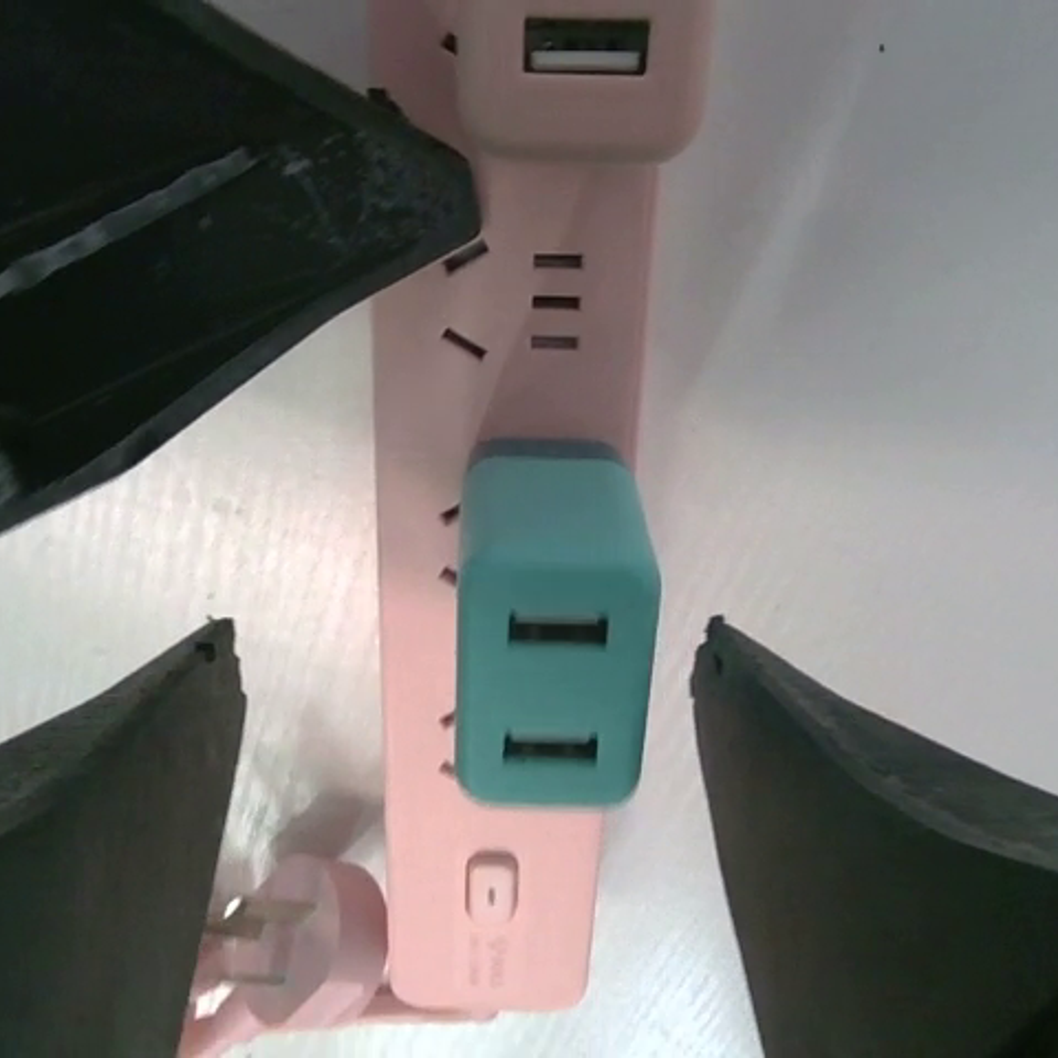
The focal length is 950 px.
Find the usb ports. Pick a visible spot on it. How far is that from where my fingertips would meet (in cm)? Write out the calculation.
Where the fingertips would meet: at (469, 637), depth ≈ 14.9 cm
Usb ports: at (556, 629), depth ≈ 12.4 cm
Ahead = object depth - fingertip depth = 12.4 - 14.9 = -2.5 cm
Right of the fingertips ≈ 1.2 cm
Down from the fingertips ≈ -0.4 cm
Distance = sqrt(ahead^2 + right^2 + down^2) = sqrt((-2.5)^2 + 1.2^2 + (-0.4)^2) = 2.8 cm
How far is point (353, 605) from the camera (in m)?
0.20
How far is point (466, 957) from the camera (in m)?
0.20
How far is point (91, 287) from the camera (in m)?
0.11
